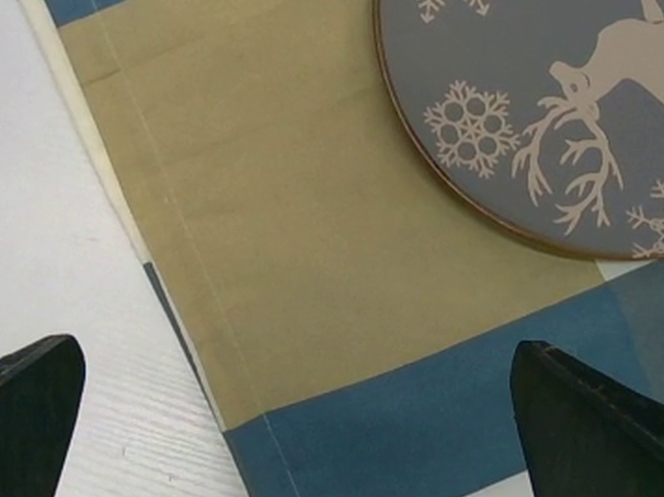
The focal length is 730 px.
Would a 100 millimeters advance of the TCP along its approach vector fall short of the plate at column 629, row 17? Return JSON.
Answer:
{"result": true}
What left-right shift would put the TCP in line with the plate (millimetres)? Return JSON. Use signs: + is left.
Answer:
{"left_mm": -139}
